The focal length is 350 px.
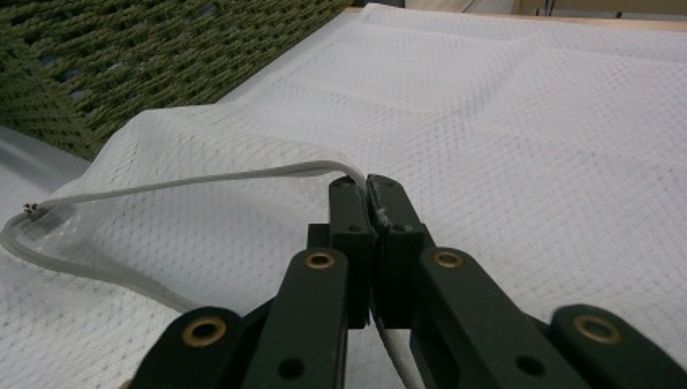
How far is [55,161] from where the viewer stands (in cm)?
28.1

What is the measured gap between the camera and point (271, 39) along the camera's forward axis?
35.1cm

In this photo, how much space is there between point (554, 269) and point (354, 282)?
0.400ft

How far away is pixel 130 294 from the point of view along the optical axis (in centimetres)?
17.4

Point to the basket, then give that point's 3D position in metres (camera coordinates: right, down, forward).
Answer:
[122, 67], at (-0.153, -0.088, 0.242)

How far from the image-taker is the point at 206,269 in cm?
17.5

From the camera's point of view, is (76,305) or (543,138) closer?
(76,305)

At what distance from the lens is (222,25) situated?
0.987 ft

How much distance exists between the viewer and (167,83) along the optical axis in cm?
27.3

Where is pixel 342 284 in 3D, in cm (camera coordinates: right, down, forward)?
(0.0, 1.7, 6.6)

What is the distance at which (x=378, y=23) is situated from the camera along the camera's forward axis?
1.293ft

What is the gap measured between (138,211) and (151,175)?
0.024 metres

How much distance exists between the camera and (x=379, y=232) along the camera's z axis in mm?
86

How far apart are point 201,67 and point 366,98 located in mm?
141

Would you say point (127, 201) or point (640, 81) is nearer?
point (127, 201)

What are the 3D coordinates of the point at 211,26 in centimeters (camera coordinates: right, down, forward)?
(-10.9, -13.9, 29.1)

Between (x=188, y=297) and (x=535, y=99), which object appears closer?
(x=188, y=297)

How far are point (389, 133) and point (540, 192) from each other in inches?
3.99
